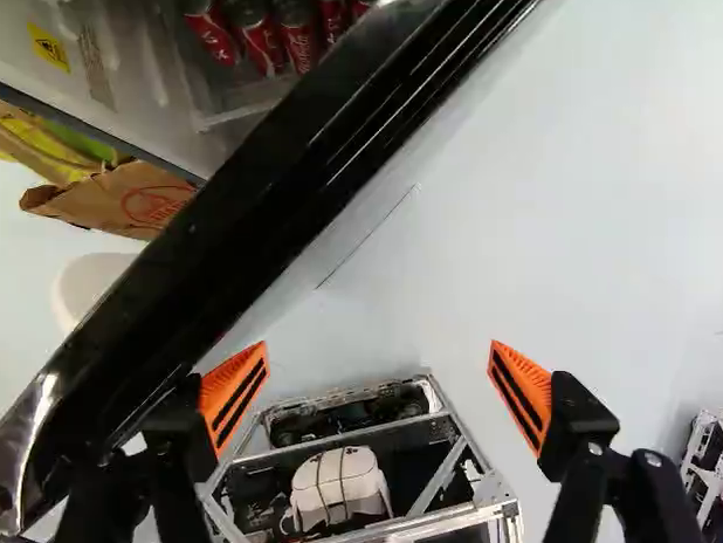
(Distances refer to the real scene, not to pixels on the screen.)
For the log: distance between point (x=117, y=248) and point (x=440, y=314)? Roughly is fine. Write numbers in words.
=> one hundred four centimetres
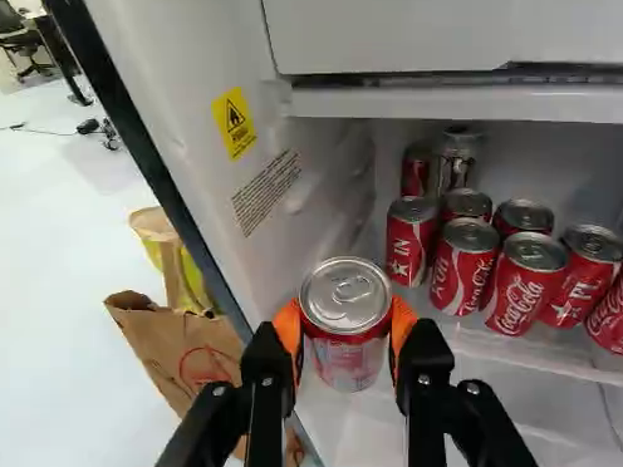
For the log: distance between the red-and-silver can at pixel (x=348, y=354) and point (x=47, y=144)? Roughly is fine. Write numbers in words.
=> three hundred eleven centimetres
